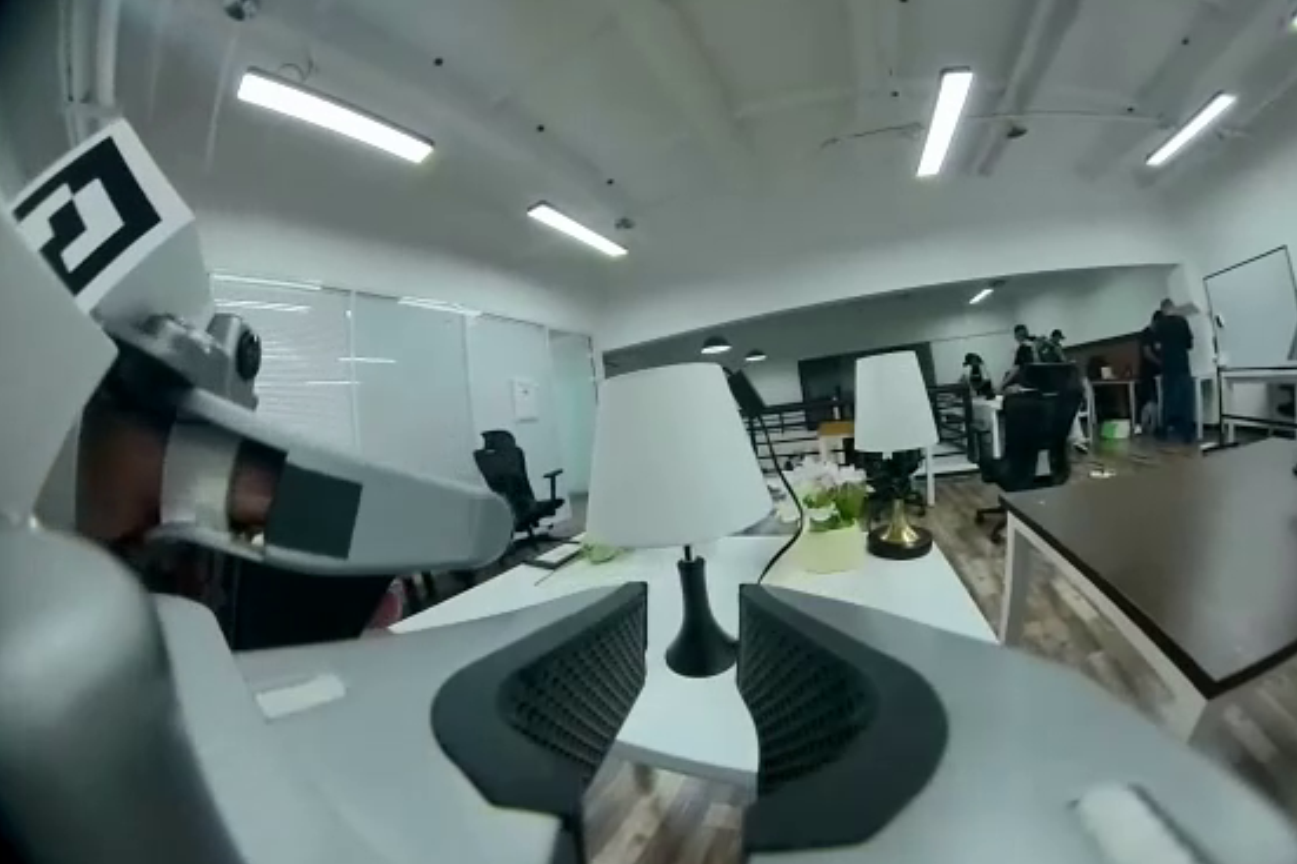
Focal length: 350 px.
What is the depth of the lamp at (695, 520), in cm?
35.2
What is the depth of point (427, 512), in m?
0.081
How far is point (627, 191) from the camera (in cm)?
364.3
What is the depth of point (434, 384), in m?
2.694
